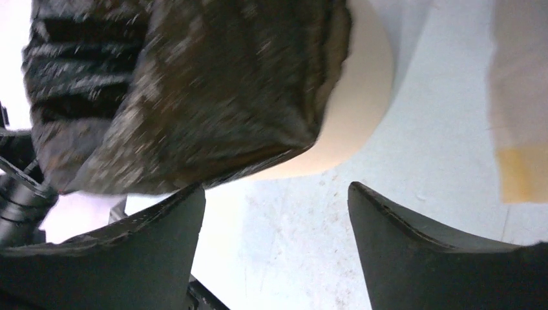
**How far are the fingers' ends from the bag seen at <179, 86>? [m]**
about 0.069 metres

